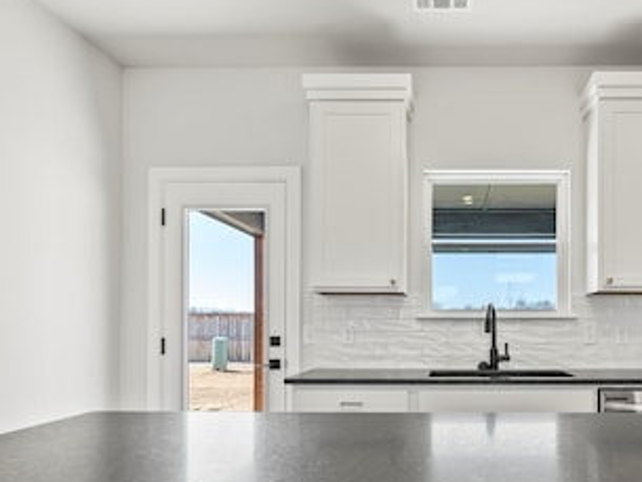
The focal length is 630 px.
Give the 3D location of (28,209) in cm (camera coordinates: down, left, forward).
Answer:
(-12, 137, 337)

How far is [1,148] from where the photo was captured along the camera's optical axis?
3225 millimetres

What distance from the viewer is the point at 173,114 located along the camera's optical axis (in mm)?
4208

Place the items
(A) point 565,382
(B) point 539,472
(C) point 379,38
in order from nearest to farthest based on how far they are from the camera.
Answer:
(B) point 539,472 < (A) point 565,382 < (C) point 379,38

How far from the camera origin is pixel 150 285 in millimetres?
4078

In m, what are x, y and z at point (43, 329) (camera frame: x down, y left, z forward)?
(0.46, 1.34, 3.39)

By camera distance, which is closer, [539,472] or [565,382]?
[539,472]

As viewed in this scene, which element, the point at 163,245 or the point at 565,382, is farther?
the point at 163,245

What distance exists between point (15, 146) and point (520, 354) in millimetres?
2809

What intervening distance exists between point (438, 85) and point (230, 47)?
3.95 feet

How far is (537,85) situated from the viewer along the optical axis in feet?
12.2

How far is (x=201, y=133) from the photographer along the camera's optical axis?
163 inches

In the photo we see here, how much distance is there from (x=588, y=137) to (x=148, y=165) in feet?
8.78

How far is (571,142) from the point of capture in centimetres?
364

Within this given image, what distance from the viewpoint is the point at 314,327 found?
382 cm

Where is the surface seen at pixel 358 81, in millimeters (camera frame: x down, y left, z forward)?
(-855, -233, 3561)

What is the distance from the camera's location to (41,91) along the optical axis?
3.54 metres

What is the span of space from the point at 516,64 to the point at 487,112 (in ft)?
1.06

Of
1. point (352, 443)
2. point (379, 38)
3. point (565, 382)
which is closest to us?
point (352, 443)

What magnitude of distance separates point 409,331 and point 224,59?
6.39 ft

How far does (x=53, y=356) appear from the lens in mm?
3438

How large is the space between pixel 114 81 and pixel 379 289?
2084 millimetres

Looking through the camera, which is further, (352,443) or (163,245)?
(163,245)
